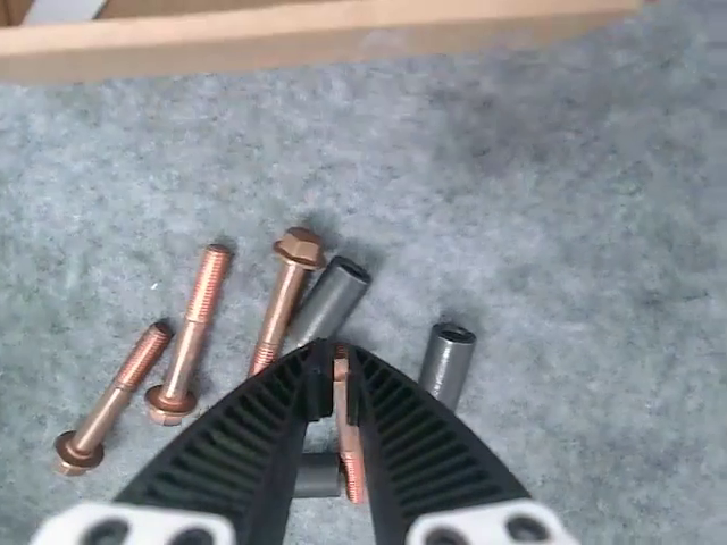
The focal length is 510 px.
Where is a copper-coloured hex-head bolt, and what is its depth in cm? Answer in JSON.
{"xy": [80, 447], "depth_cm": 21.1}
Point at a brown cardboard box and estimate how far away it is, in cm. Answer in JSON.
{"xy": [140, 36], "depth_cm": 11.3}
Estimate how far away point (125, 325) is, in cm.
20.8
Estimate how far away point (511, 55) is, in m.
0.179
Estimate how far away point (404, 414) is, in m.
0.107
